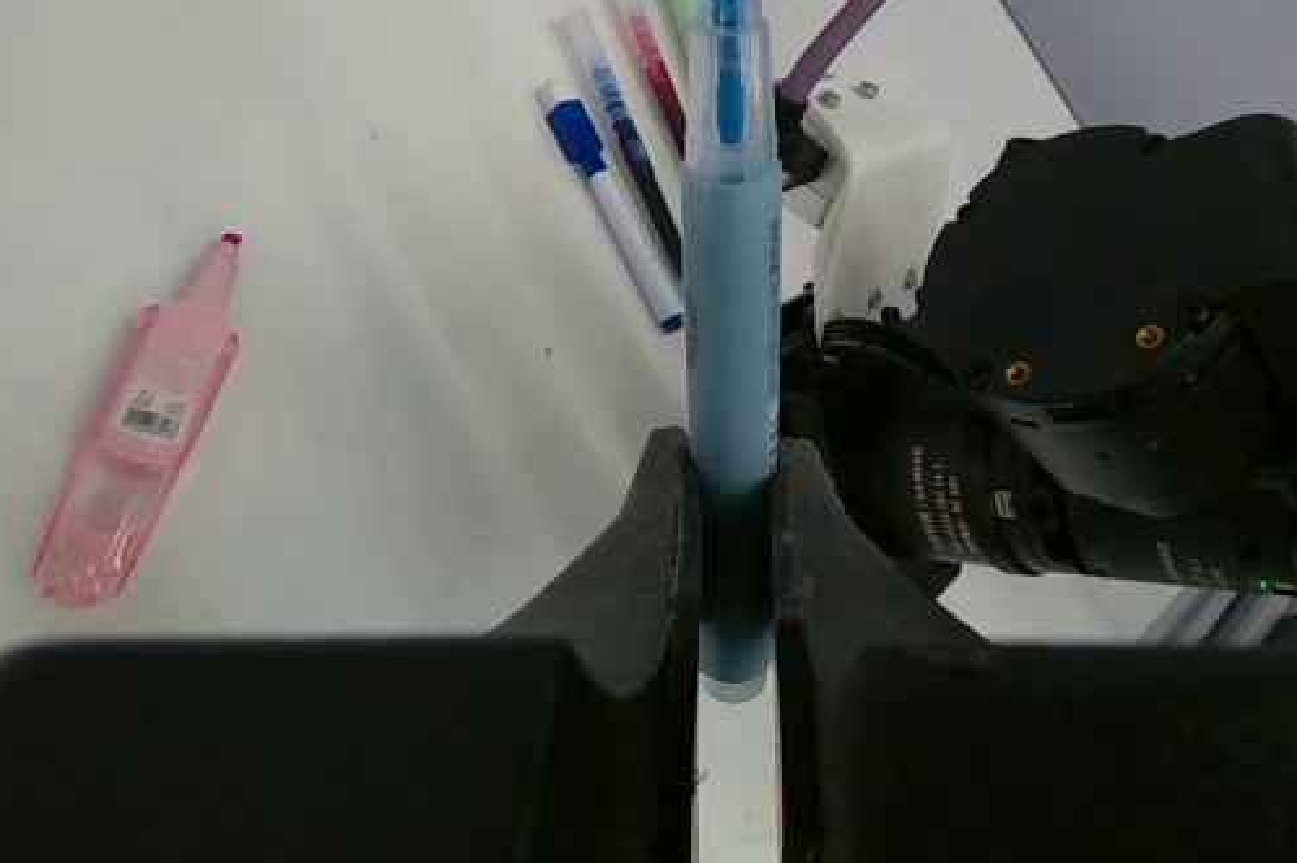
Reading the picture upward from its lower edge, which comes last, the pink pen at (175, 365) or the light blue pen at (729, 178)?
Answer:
the light blue pen
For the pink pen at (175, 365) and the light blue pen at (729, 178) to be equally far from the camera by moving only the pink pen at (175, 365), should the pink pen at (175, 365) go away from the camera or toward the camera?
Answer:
toward the camera
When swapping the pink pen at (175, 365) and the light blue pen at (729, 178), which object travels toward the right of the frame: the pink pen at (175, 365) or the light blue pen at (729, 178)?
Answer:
the pink pen
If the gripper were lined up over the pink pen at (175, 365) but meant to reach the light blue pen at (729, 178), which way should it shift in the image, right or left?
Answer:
right
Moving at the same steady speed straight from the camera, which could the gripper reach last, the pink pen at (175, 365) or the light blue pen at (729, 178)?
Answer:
the pink pen
